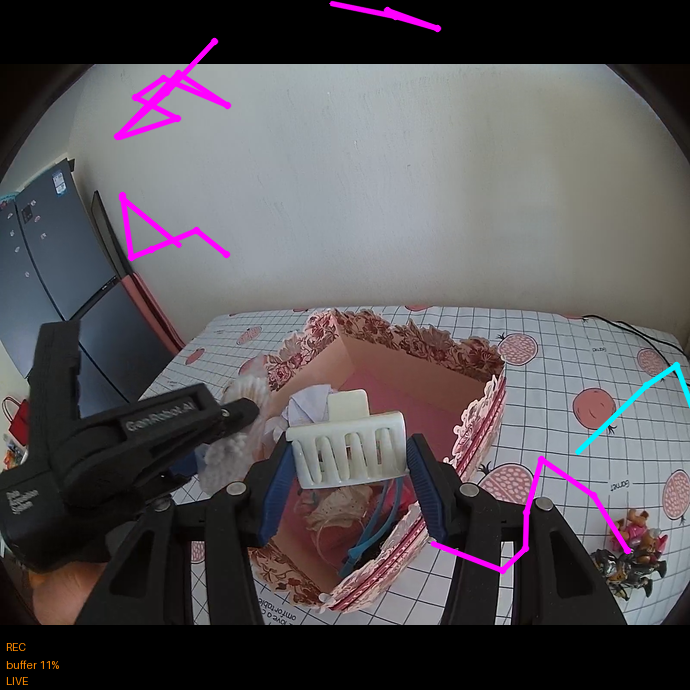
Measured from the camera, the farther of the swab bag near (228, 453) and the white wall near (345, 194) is the white wall.
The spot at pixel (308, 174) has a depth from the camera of 428 millimetres.
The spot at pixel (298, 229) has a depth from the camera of 539 millimetres.
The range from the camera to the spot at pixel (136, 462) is 78 millimetres.
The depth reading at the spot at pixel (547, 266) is 343 millimetres.
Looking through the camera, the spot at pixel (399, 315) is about 477 millimetres away.
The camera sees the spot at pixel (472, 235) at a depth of 383 millimetres.
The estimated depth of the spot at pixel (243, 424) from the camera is 157 millimetres.
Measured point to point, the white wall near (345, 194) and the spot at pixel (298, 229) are 154 millimetres apart.
